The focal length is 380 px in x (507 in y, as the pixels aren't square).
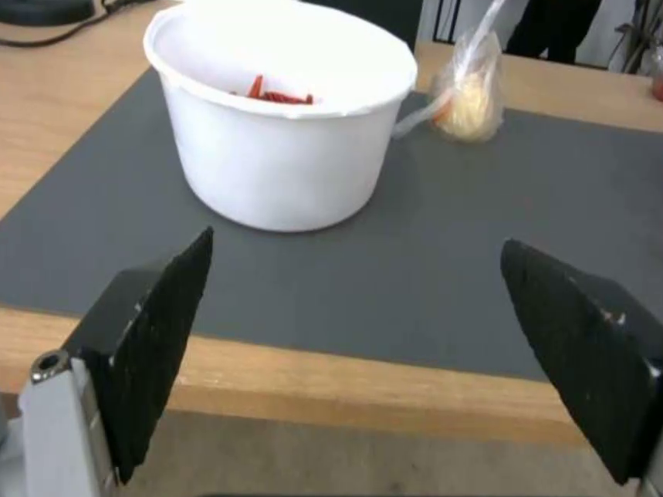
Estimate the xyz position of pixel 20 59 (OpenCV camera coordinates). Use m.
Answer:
(-0.388, -0.177, 0.455)

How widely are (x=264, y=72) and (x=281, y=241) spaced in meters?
0.189

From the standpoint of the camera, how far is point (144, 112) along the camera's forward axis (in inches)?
15.91

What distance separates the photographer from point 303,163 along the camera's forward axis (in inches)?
10.41

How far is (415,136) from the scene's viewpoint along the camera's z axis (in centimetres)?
45.7

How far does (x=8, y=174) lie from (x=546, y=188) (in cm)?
52.1

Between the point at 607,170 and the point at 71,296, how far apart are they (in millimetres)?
571

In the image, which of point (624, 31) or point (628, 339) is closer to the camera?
point (628, 339)

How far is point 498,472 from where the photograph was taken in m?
1.036

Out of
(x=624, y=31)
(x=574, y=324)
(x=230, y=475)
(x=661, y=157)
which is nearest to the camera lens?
(x=574, y=324)

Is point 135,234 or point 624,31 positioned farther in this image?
point 624,31

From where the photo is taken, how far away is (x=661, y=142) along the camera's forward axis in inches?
21.79

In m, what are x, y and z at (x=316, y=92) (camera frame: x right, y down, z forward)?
(-0.018, -0.132, 0.423)

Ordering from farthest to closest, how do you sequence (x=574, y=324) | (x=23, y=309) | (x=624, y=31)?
(x=624, y=31) > (x=23, y=309) > (x=574, y=324)

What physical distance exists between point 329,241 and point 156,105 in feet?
0.830

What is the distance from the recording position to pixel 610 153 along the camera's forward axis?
50.5cm

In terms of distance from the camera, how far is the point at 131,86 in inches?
17.49

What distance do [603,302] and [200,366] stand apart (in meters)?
0.198

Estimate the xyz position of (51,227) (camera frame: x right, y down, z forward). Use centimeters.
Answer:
(-20.8, -1.2, 27.0)

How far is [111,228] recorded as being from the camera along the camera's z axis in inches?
10.96

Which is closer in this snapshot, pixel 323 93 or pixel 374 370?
pixel 374 370

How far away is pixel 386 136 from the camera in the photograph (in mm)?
305

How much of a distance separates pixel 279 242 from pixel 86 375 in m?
0.225
